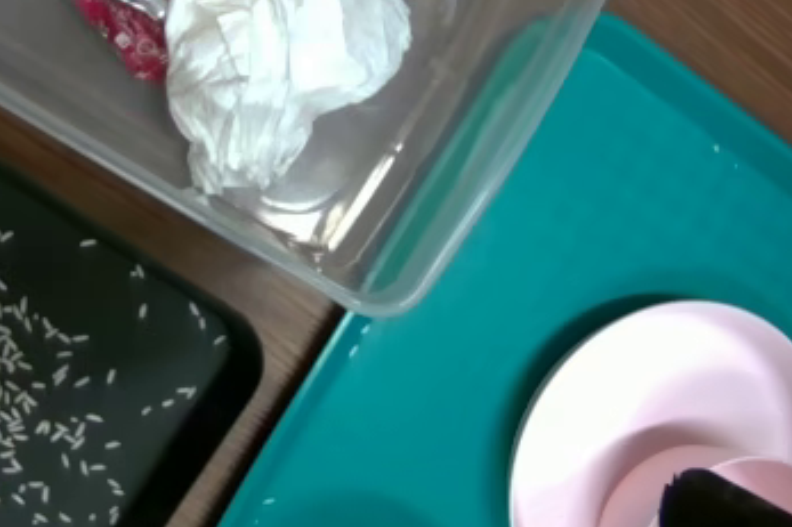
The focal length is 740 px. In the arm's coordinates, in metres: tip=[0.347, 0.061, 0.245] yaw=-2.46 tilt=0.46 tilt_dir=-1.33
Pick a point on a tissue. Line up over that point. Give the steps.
Tissue: at (286, 14)
Spot straight below the gripper: (196, 286)
Error right in the picture ≈ 0.032 m
Error up in the picture ≈ 0.114 m
Picture right, in the arm's axes = (cos(yaw), sin(yaw)) = (cos(-2.46), sin(-2.46)) = (-0.777, -0.630)
Picture up, in the arm's axes = (-sin(yaw), cos(yaw)) = (0.630, -0.777)
Move = error right · picture right + error up · picture up = 0.032 · (-0.777, -0.630) + 0.114 · (0.630, -0.777) = (0.047, -0.109) m
Target = tip + move = (0.347, 0.061) + (0.047, -0.109) = (0.394, -0.048) m
Distance to move = √(0.047² + (-0.109)²) = 0.119 m
Lined up already (within 0.02 m)? 0.119 ≥ 0.02, so no
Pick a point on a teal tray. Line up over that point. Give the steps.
Teal tray: at (660, 204)
Spot straight below the gripper: (196, 286)
Error right in the picture ≈ 0.240 m
Error up in the picture ≈ 0.041 m
Picture right, in the arm's axes = (cos(yaw), sin(yaw)) = (cos(-2.46), sin(-2.46)) = (-0.777, -0.630)
Picture up, in the arm's axes = (-sin(yaw), cos(yaw)) = (0.630, -0.777)
Move = error right · picture right + error up · picture up = 0.240 · (-0.777, -0.630) + 0.041 · (0.630, -0.777) = (-0.161, -0.183) m
Target = tip + move = (0.347, 0.061) + (-0.161, -0.183) = (0.186, -0.122) m
Distance to move = √((-0.161)² + (-0.183)²) = 0.244 m
Lined up already (within 0.02 m)? 0.244 ≥ 0.02, so no
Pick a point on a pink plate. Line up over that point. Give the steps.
Pink plate: at (690, 375)
Spot straight below the gripper: (196, 286)
Error right in the picture ≈ 0.255 m
Error up in the picture ≈ -0.047 m
Picture right, in the arm's axes = (cos(yaw), sin(yaw)) = (cos(-2.46), sin(-2.46)) = (-0.777, -0.630)
Picture up, in the arm's axes = (-sin(yaw), cos(yaw)) = (0.630, -0.777)
Move = error right · picture right + error up · picture up = 0.255 · (-0.777, -0.630) + (-0.047) · (0.630, -0.777) = (-0.228, -0.124) m
Target = tip + move = (0.347, 0.061) + (-0.228, -0.124) = (0.119, -0.063) m
Distance to move = √((-0.228)² + (-0.124)²) = 0.260 m
Lined up already (within 0.02 m)? 0.260 ≥ 0.02, so no
